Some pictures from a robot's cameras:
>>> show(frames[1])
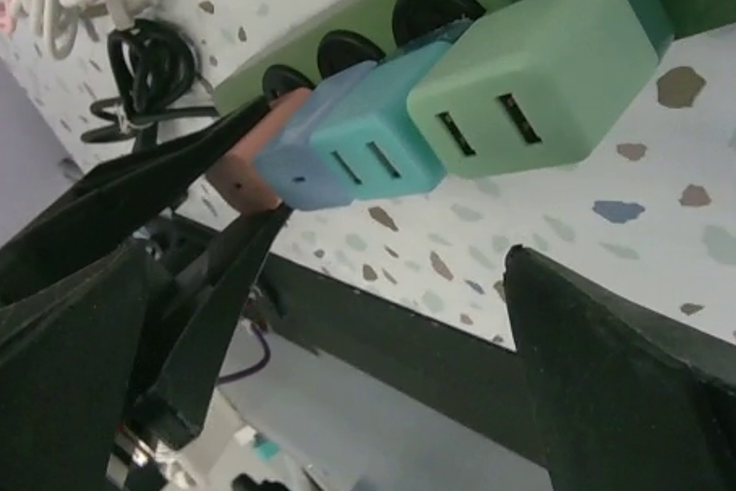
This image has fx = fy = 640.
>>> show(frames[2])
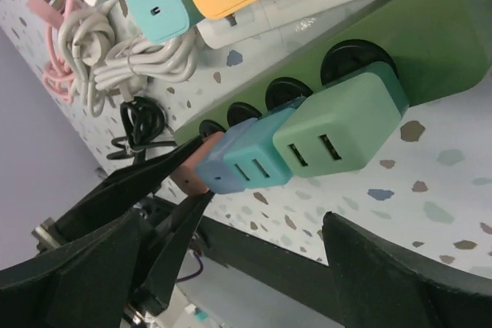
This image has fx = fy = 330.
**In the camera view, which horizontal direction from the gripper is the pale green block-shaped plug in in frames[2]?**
Right

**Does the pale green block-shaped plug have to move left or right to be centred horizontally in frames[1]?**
Left

